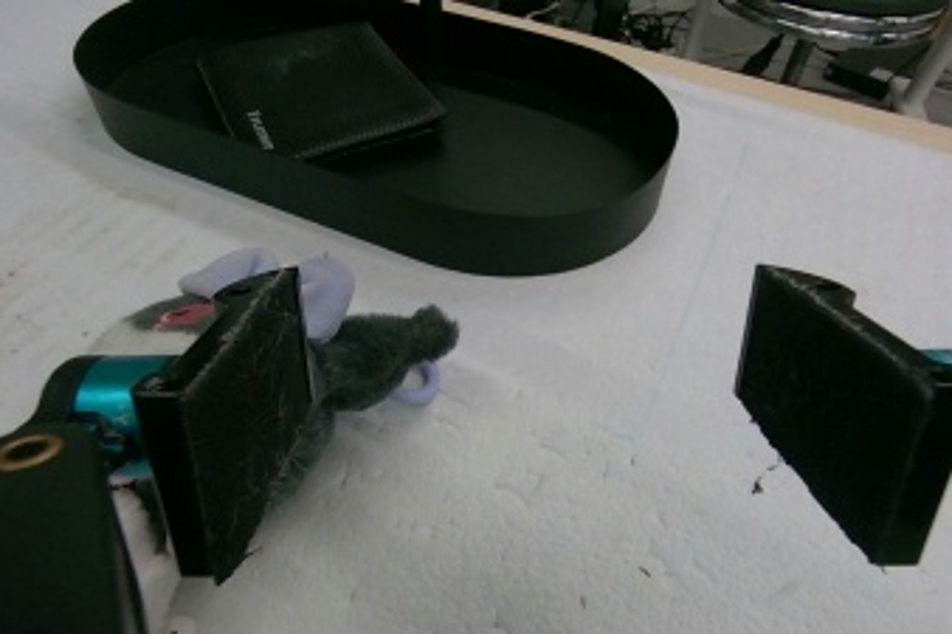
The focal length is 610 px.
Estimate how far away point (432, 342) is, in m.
0.168
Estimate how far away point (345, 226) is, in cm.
24.6
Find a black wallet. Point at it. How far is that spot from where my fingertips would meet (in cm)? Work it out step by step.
Where the fingertips would meet: pixel (523, 384), depth ≈ 11.2 cm
Black wallet: pixel (319, 97), depth ≈ 28.8 cm
Ahead = object depth − fingertip depth = 28.8 − 11.2 = 17.6 cm
Right of the fingertips ≈ -8.2 cm
Down from the fingertips ≈ -12.3 cm
Total distance = √(ahead² + right² + down²) = √(17.6² + (-8.2)² + (-12.3)²) = 23.0 cm
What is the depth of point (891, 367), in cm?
7.7
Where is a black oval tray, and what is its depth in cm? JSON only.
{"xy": [514, 195], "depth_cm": 27.0}
